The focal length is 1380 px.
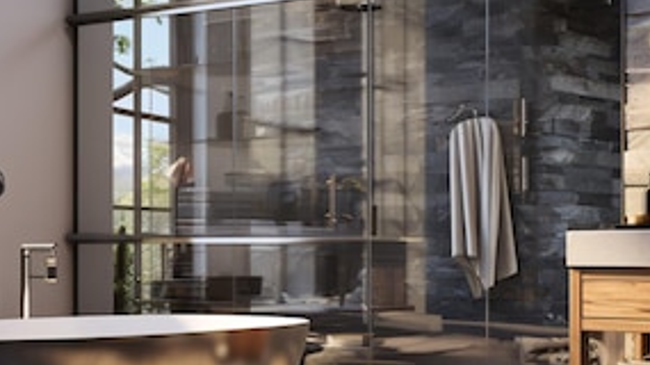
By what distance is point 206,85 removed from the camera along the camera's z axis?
601 cm

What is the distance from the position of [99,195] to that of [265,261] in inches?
40.3

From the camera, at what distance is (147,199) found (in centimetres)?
621

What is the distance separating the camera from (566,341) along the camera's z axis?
5028mm

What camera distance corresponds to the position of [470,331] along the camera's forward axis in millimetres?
5240

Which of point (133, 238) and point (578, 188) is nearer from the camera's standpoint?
point (578, 188)

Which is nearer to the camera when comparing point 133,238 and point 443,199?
point 443,199

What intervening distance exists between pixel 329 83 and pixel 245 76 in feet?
1.49

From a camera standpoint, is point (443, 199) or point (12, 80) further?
point (12, 80)

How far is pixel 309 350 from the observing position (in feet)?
18.8

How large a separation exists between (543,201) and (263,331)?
1.30m

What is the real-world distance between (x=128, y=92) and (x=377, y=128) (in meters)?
1.38

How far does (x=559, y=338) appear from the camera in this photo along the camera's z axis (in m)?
5.04

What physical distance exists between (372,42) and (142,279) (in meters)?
1.58

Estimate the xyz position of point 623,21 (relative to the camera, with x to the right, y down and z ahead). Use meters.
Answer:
(1.08, -0.58, 4.97)

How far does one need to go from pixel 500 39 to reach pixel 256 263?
1.45 metres

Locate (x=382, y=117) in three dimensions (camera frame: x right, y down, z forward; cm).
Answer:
(23, -26, 548)

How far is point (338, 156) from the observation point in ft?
18.4

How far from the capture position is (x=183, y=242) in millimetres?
6055

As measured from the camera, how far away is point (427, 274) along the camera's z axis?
210 inches

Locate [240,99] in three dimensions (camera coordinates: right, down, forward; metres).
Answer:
(-0.36, -0.36, 5.90)
